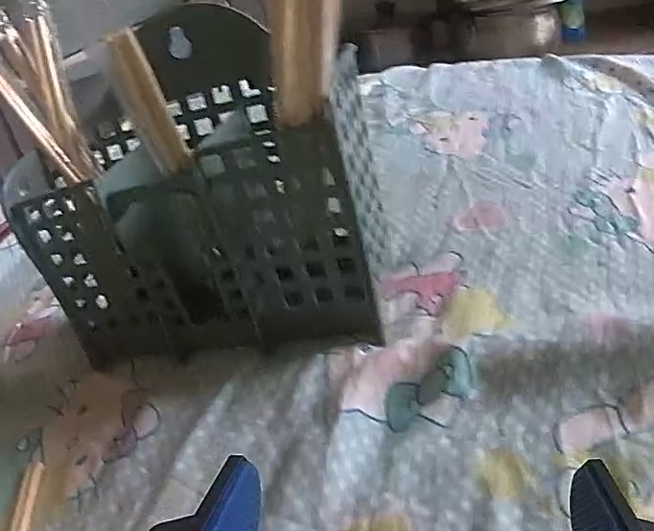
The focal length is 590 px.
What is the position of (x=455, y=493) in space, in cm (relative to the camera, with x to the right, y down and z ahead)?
(4.4, 7.9, 19.0)

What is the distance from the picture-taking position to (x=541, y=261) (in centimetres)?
28.4

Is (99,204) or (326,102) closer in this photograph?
(326,102)

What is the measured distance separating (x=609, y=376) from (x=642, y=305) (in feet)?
0.158

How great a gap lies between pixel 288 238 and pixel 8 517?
18.9 cm

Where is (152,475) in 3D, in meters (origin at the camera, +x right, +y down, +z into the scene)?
(-0.077, 0.088, 0.234)

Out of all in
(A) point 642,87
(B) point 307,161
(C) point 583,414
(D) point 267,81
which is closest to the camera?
(C) point 583,414

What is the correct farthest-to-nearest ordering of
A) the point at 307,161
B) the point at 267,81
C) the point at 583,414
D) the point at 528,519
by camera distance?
the point at 267,81, the point at 307,161, the point at 583,414, the point at 528,519

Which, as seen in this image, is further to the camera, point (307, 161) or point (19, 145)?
point (19, 145)

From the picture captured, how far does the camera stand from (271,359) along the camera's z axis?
27.5 centimetres

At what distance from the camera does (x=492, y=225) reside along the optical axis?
1.057 feet

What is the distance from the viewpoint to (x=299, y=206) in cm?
24.1

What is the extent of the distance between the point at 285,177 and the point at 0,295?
13.10 inches

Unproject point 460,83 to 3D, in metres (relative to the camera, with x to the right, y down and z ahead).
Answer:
(0.125, -0.179, 0.547)

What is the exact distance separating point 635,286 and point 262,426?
7.17 inches

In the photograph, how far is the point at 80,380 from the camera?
0.305 metres

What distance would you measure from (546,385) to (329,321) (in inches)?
4.08

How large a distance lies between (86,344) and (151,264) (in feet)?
0.244

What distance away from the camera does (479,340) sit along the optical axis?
0.775 ft

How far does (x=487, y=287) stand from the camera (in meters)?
0.277

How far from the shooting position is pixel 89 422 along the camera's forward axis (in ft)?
0.900

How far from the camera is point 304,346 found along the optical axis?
0.275m

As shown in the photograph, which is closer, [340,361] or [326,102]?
[326,102]
